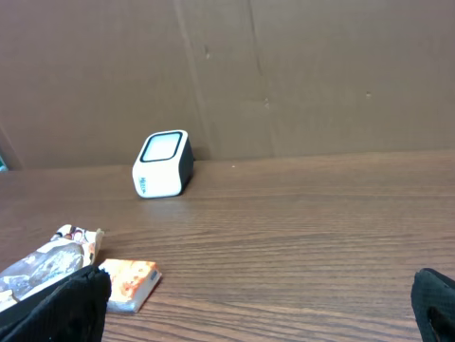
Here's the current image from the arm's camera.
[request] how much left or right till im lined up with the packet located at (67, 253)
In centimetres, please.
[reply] left: 26.0
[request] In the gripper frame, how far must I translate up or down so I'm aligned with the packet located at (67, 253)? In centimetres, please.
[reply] down: 19.2
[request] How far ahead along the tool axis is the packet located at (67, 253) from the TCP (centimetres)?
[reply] 24.2
